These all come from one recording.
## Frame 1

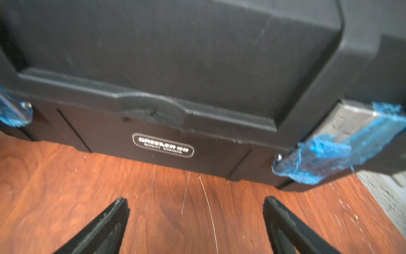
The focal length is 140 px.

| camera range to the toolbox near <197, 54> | 0.08 metres |
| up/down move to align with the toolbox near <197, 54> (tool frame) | 0.09 metres up |
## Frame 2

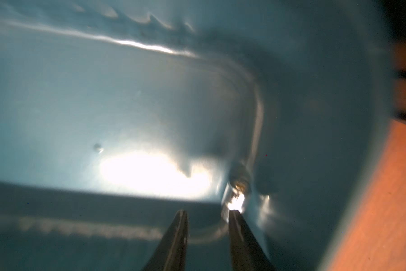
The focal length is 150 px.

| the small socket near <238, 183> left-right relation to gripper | right |
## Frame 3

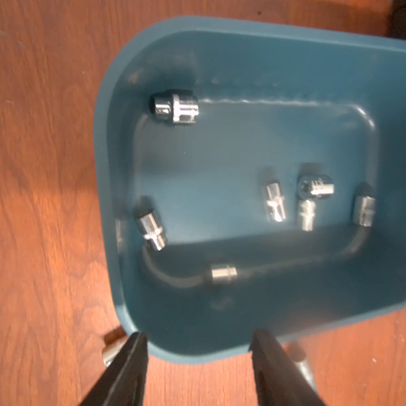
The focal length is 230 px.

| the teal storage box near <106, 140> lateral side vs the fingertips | left |
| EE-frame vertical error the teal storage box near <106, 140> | 0.07 metres up |
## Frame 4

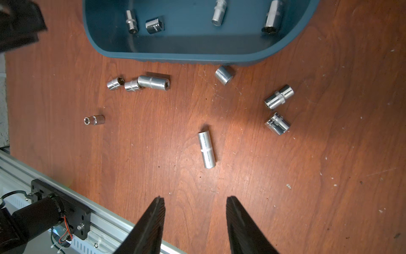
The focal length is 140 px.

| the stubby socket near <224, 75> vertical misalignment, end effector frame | 0.06 metres up |
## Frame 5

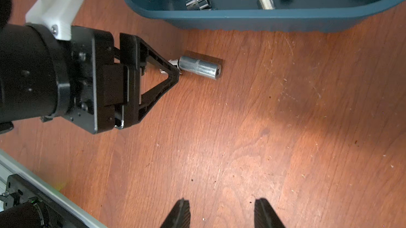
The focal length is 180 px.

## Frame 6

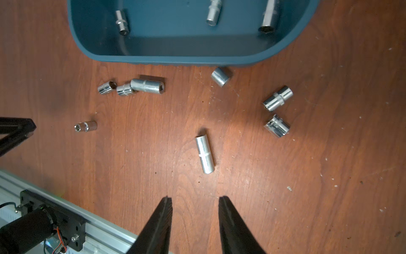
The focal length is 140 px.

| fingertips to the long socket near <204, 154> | 0.09 metres |
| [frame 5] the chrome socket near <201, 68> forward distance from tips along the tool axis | 0.14 metres |
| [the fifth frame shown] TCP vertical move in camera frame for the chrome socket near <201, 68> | up |
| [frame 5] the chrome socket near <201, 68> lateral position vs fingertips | 0.03 metres left |
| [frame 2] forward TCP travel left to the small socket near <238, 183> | 0.03 metres |
